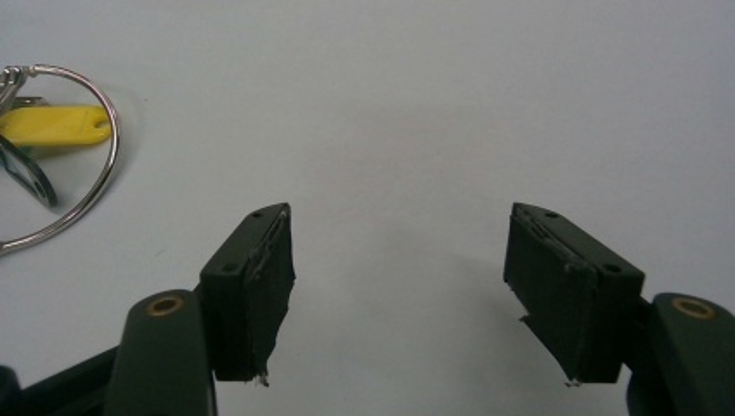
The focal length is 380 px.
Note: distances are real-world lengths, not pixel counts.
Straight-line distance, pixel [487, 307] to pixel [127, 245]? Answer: Around 13.4 cm, point to point.
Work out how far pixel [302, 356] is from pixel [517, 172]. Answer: Somewhere around 9.8 cm.
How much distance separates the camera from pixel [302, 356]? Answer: About 11.8 cm.
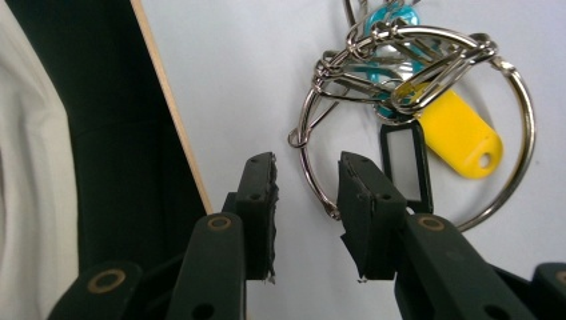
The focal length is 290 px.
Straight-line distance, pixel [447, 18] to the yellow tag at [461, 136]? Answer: Around 5.2 cm, point to point.
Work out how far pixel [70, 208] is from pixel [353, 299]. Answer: Somewhere around 21.7 cm.
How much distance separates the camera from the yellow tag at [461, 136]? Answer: About 11.5 cm.
